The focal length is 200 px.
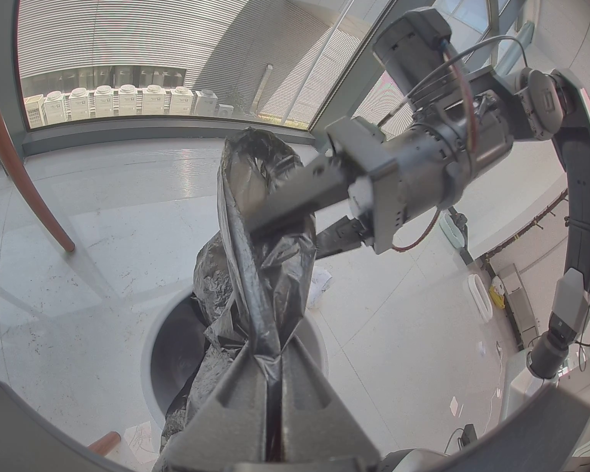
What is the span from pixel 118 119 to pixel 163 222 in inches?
18.69

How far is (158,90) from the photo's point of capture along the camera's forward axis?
1.688 feet

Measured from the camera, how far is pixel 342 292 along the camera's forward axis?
2.295 feet

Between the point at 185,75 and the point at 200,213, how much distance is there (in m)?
0.54

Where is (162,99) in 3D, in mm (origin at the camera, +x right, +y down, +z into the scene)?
(-482, -517, 551)

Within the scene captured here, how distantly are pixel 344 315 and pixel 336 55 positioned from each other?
1.22 metres

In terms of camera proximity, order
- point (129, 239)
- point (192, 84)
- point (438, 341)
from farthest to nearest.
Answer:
point (438, 341), point (192, 84), point (129, 239)

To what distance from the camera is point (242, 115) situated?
2.746 ft

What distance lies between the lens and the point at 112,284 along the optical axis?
33.1 centimetres

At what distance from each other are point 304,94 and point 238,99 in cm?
38.5

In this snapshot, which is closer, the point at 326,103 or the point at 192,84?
the point at 192,84

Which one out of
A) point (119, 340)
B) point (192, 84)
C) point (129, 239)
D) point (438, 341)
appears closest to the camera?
point (119, 340)

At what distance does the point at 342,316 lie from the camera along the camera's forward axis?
635mm

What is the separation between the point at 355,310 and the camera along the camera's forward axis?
678 mm

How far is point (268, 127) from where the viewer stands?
985mm

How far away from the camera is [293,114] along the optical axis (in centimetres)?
102.2

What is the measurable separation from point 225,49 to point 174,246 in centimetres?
73.5

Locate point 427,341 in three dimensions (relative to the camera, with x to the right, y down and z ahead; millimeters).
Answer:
(607, 469, 759)

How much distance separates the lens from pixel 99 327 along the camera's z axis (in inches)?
10.59

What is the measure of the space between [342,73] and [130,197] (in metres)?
1.22

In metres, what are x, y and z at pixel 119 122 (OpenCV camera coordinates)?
(-0.619, -0.414, 0.483)

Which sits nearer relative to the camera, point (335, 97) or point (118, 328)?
point (118, 328)
